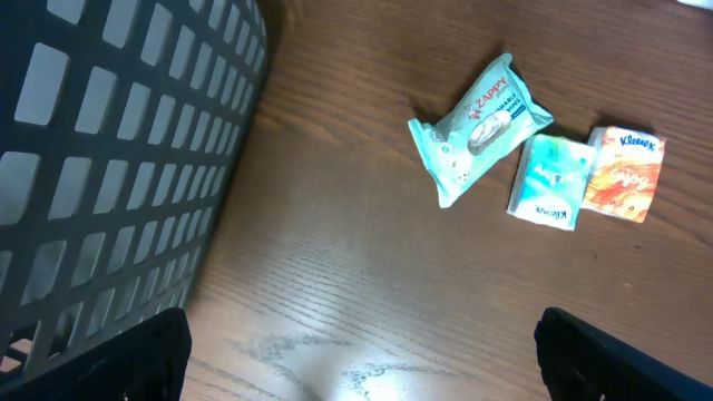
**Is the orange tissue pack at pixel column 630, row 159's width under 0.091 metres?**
Yes

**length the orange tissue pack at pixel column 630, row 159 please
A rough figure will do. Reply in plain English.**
The real-world length of the orange tissue pack at pixel column 630, row 159 comes to approximately 0.07 metres.

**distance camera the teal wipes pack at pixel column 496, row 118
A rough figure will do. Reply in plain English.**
The camera sees the teal wipes pack at pixel column 496, row 118 at a depth of 0.30 metres.

